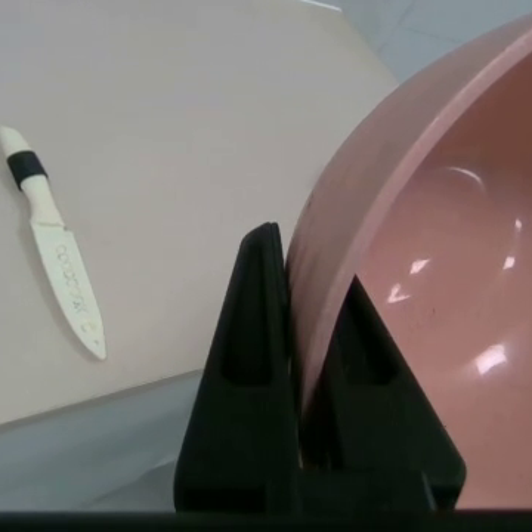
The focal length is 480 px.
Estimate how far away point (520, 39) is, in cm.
7.3
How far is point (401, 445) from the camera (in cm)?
6.7
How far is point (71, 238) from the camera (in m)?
0.355
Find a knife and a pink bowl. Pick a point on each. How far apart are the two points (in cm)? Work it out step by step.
Knife: pixel (61, 259), depth ≈ 34.1 cm
Pink bowl: pixel (517, 206), depth ≈ 15.8 cm
Difference across the image ≈ 22.4 cm
Depth difference = 34.1 - 15.8 = 18.3 cm
Straight-line distance = √(difference across the image² + depth difference²) = √(22.4² + 18.3²) = 28.9 cm
